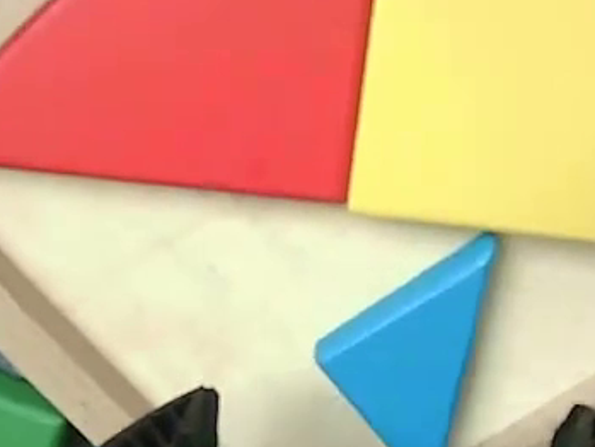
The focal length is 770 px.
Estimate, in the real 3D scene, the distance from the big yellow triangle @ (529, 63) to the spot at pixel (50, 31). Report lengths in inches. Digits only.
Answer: 2.6
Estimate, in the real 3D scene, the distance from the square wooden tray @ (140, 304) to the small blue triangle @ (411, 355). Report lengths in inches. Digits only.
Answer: 1.8
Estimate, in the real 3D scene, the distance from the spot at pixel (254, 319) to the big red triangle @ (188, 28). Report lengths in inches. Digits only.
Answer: 1.9
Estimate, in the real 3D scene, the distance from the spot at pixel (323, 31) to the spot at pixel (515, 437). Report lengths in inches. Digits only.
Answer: 2.9
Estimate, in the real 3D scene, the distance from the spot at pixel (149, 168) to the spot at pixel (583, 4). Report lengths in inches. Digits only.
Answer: 2.5
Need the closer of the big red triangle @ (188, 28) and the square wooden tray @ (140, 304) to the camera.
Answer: big red triangle
